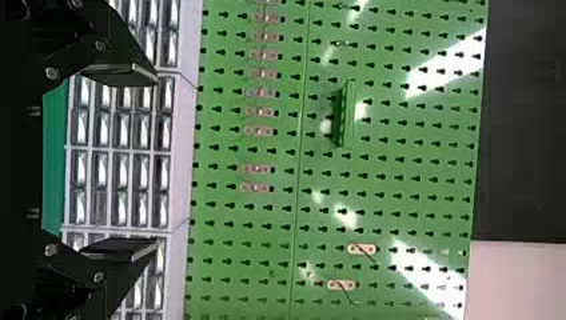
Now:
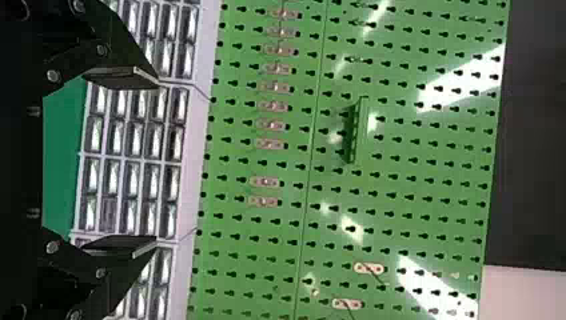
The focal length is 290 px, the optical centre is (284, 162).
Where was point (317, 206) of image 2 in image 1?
[308, 190]
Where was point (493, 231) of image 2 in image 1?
[480, 207]
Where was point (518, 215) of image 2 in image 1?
[503, 191]
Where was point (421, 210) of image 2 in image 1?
[410, 189]
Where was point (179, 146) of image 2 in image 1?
[167, 134]
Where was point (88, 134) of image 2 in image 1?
[74, 126]
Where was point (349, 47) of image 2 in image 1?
[334, 31]
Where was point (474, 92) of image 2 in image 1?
[458, 72]
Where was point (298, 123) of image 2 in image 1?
[287, 109]
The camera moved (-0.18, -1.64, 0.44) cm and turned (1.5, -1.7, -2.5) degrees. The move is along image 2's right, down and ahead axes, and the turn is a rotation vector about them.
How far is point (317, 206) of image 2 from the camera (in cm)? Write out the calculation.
In image 1: (308, 190)
Lens distortion: small
Corrected for the turn = (308, 190) rotated by (-1.5, 1.7, 2.5) degrees = (315, 199)
Shift in y = 199 − 206 = -7 px, too small to triangulate
Depth by eye ≈ 77.5 cm
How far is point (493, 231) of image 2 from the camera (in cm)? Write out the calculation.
In image 1: (480, 207)
Lens distortion: small
Corrected for the turn = (480, 207) rotated by (-1.5, 1.7, 2.5) degrees = (491, 225)
Shift in y = 225 − 231 = -6 px, too small to triangulate
Depth by eye ≈ 84.1 cm
